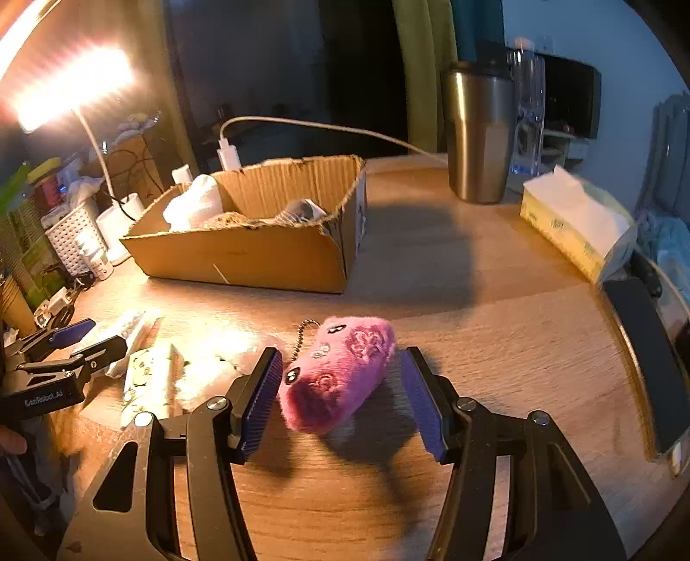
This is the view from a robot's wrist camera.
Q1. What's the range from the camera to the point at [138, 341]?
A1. It's roughly 7.1 in from the lens.

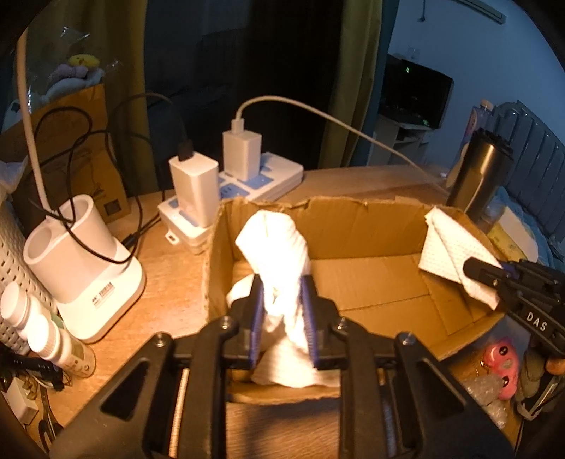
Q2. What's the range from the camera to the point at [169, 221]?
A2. It's roughly 7.9 in from the lens.

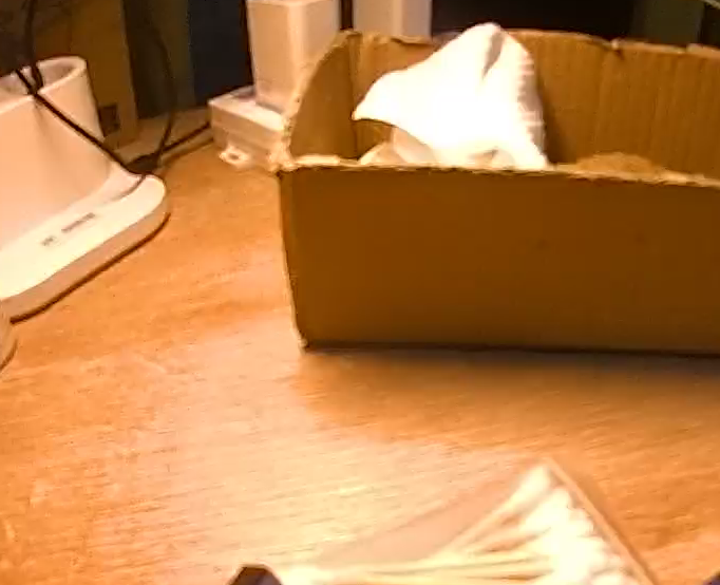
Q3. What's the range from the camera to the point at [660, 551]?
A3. It's roughly 5.4 in from the lens.

